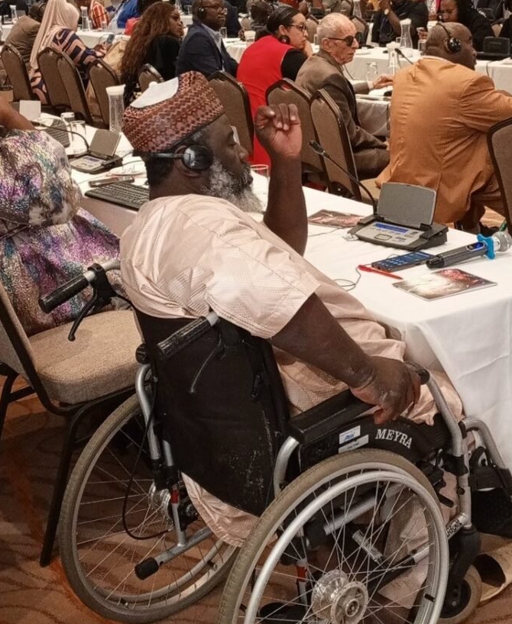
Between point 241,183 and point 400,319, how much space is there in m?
0.42

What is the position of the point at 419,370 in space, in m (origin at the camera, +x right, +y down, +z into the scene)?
(0.30, 0.11, 1.82)

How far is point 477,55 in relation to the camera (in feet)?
19.3

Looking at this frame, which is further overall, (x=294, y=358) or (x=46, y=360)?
(x=46, y=360)

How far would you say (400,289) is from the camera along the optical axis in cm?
215

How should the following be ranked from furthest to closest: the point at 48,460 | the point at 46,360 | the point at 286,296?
the point at 48,460, the point at 46,360, the point at 286,296

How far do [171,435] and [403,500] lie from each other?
1.60 feet

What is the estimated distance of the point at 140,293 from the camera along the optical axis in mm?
1737

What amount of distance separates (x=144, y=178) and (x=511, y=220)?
132 centimetres

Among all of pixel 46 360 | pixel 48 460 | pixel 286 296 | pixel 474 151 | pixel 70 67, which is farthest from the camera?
pixel 70 67

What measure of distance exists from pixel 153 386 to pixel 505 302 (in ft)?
2.47

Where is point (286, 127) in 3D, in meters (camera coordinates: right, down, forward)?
(0.07, -0.43, 2.29)

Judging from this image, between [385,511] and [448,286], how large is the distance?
52 cm

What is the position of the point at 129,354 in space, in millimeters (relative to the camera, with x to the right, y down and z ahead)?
(-322, 109, 2520)

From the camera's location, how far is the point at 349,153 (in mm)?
3984

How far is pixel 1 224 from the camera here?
2697 millimetres

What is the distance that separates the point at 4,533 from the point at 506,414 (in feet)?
4.57

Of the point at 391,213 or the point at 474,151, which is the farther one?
the point at 474,151

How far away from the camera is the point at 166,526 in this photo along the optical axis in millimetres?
2453

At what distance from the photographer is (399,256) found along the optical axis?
2353 millimetres

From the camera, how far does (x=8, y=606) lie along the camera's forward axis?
7.79 ft

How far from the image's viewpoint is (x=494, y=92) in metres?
3.65

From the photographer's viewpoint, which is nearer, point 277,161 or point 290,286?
point 290,286
